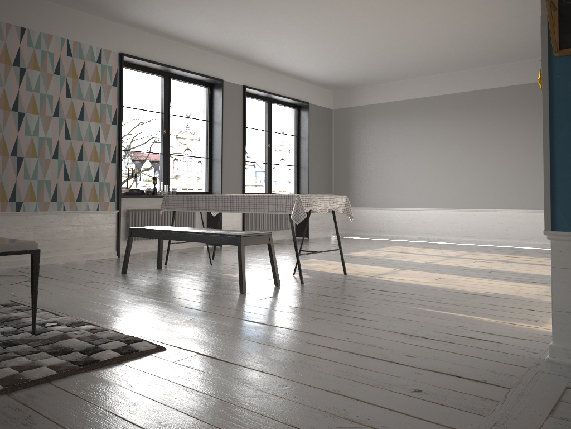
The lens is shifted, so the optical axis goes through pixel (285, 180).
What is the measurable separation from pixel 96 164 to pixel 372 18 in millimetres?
3875

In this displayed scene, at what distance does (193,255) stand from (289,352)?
4.30m

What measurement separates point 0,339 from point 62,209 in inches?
137

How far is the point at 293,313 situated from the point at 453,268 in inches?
109

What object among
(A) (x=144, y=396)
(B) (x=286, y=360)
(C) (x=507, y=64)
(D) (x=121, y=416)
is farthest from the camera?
(C) (x=507, y=64)

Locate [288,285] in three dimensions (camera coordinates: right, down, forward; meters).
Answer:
(0.02, 0.90, 4.27)

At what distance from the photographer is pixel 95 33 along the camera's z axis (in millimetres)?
6112

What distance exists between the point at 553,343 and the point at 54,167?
5.26 m

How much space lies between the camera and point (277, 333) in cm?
273

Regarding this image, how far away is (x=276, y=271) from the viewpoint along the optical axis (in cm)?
420

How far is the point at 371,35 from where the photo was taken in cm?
679

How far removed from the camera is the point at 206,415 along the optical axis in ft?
5.50

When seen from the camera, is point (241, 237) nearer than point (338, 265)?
Yes

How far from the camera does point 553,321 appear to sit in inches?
89.3

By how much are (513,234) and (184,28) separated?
19.6 ft

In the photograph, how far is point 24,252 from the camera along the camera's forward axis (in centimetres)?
256

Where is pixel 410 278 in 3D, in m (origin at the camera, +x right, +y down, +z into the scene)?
(1.18, 0.92, 4.66)

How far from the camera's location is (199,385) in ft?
6.40

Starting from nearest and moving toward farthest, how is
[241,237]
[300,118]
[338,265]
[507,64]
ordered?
[241,237] < [338,265] < [507,64] < [300,118]

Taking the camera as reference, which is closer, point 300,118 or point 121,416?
point 121,416

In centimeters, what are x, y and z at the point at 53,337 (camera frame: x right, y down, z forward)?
(-119, 80, 253)

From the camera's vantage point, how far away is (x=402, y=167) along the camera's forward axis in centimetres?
925
